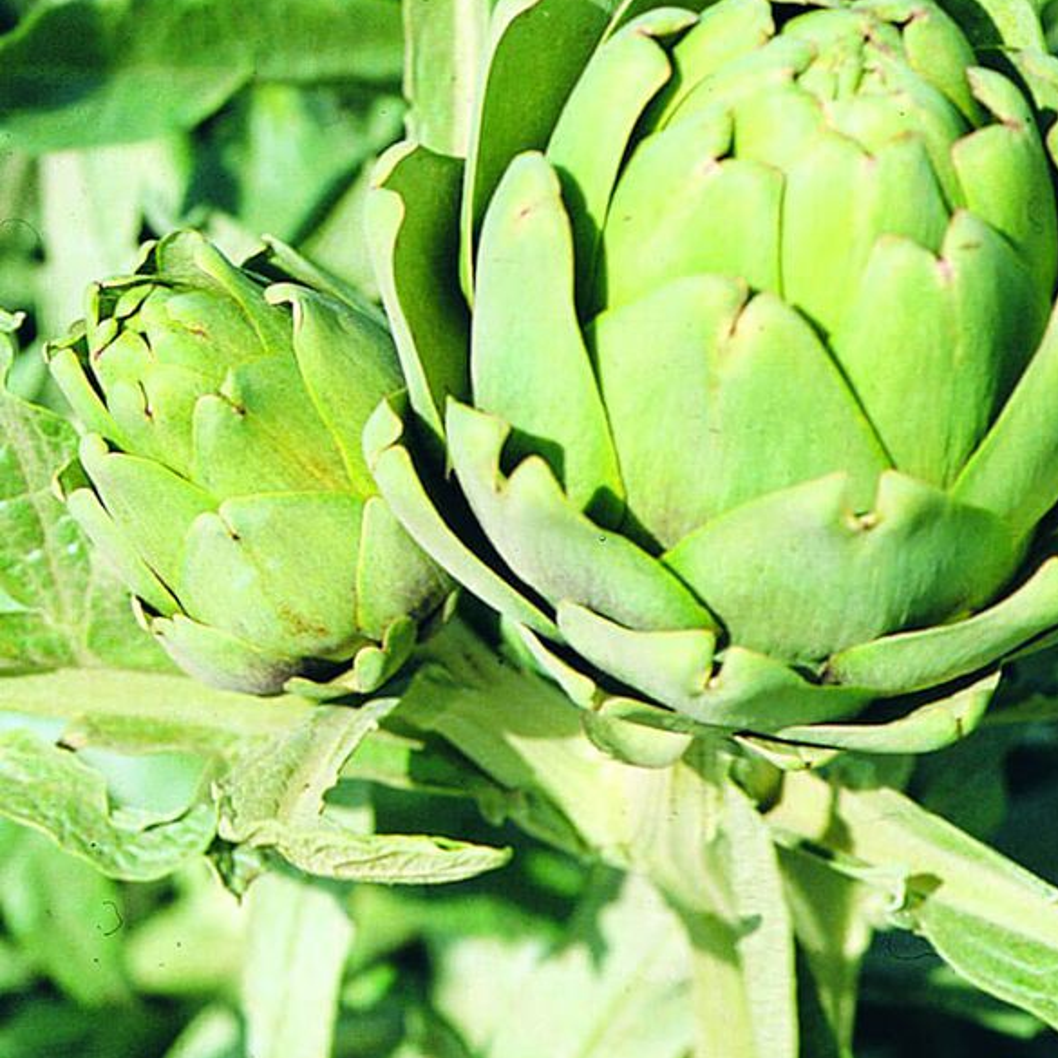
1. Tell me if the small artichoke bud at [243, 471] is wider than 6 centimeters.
Nope
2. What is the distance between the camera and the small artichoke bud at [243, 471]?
It's 40.4 centimeters away.
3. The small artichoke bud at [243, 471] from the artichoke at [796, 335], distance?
~7.6 centimeters
